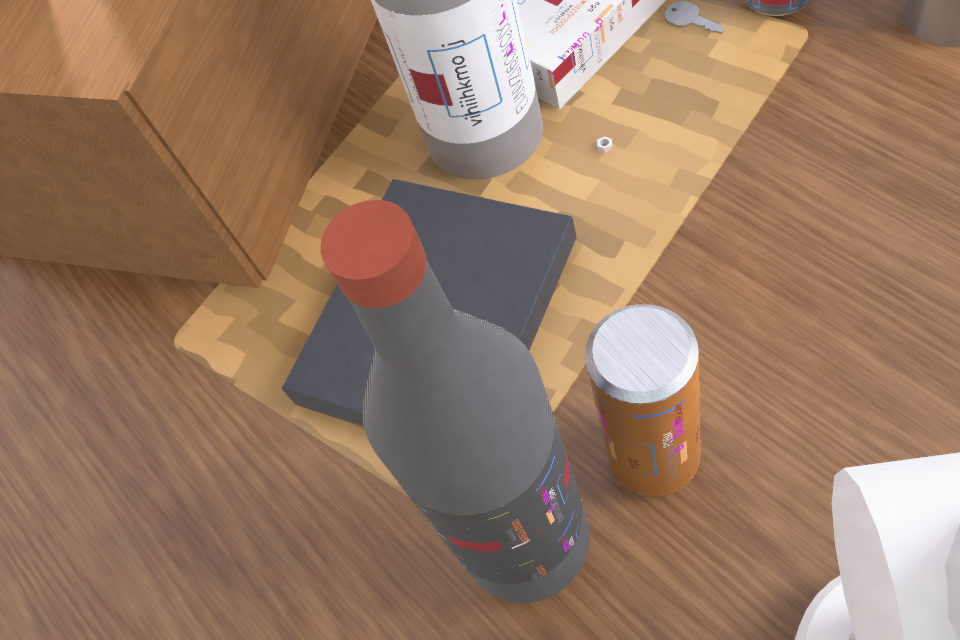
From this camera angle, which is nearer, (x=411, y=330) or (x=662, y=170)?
(x=411, y=330)

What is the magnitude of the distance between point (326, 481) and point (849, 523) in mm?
353

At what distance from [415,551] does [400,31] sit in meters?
0.312

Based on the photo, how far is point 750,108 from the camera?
2.205 feet

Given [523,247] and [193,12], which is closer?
[193,12]

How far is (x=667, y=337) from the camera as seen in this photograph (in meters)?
0.447

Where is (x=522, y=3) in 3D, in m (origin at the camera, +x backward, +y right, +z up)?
(-0.714, 0.032, 0.237)

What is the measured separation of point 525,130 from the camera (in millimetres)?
669

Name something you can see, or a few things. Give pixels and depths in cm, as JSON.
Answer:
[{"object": "bottle", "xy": [458, 414], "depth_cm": 35.4}]

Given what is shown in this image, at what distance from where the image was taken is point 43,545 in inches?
24.14

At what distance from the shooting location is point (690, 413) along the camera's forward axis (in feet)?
1.541

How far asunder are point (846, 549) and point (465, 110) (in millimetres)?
391

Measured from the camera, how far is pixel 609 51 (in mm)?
717

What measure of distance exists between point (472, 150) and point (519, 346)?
30.2 cm

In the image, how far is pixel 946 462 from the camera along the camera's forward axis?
305 millimetres

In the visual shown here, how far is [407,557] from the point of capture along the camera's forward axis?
0.560 meters

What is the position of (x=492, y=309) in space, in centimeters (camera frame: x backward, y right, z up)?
(-60.0, 0.8, 0.7)

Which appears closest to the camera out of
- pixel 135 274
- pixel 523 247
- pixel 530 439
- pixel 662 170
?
pixel 530 439
